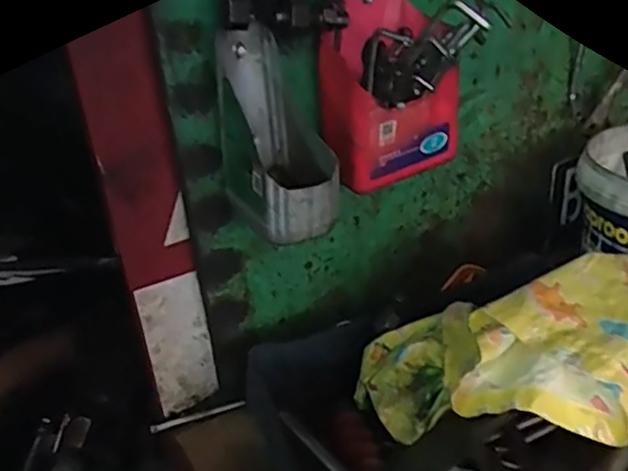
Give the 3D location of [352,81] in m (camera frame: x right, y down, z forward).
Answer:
(0.029, -0.117, 0.491)

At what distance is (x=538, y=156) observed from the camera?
2.379 ft

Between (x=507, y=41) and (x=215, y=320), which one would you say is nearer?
(x=215, y=320)

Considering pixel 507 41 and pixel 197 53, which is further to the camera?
pixel 507 41

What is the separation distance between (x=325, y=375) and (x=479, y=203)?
26.9cm

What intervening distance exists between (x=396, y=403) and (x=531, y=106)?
0.367 metres

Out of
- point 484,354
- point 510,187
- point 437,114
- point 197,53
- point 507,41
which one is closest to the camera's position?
point 484,354

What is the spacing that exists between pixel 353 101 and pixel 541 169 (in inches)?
12.81

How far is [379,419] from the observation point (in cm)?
51.4

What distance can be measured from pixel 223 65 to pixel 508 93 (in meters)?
0.328

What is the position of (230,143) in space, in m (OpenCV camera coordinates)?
(-0.064, -0.070, 0.492)

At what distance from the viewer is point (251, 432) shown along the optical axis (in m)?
0.557

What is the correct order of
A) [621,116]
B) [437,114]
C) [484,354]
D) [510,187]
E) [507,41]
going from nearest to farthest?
1. [484,354]
2. [437,114]
3. [507,41]
4. [510,187]
5. [621,116]

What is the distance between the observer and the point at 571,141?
73.7 cm

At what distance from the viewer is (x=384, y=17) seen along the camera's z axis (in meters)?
0.534

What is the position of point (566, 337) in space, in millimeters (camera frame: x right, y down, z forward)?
(169, 68, 432)

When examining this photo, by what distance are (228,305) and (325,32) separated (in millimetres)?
247

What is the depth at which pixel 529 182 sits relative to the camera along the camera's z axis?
2.406 feet

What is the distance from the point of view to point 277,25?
48.7 cm

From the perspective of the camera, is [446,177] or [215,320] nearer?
[215,320]

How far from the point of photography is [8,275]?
1.436m

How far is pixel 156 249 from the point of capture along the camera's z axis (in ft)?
1.775

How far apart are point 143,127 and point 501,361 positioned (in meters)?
0.336
